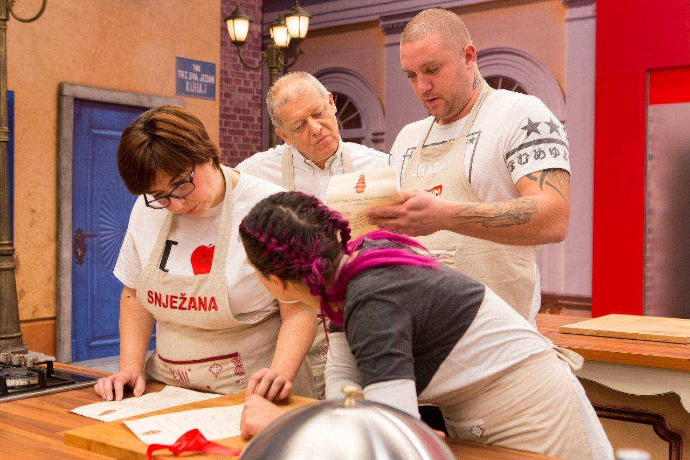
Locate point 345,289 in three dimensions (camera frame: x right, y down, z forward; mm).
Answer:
(2, 112, 1321)

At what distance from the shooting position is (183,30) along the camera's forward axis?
20.8ft

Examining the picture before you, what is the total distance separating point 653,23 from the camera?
5.18 m

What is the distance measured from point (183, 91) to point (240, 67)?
2.07 meters

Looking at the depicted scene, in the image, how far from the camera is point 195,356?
1837mm

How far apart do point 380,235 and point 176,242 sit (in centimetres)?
71

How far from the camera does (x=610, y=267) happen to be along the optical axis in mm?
5426

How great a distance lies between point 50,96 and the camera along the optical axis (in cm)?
543

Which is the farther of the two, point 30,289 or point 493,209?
point 30,289

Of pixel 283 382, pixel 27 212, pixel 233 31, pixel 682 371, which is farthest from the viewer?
pixel 233 31

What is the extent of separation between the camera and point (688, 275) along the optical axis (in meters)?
5.13

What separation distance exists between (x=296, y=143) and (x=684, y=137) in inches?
145

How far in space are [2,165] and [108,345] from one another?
224cm

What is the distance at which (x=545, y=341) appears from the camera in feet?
4.85

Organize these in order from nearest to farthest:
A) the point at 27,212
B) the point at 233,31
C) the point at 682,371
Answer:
the point at 682,371, the point at 27,212, the point at 233,31

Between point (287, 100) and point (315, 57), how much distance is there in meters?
5.69

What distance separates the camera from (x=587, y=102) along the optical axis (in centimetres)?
585

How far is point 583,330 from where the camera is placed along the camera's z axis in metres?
2.81

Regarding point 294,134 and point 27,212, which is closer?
point 294,134

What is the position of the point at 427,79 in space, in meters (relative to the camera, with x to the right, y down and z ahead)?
(0.24, -0.44, 2.04)

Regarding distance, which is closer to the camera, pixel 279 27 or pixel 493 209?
pixel 493 209

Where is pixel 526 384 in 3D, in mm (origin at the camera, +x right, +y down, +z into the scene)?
(357, 303, 1371)

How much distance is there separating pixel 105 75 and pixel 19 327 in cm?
255
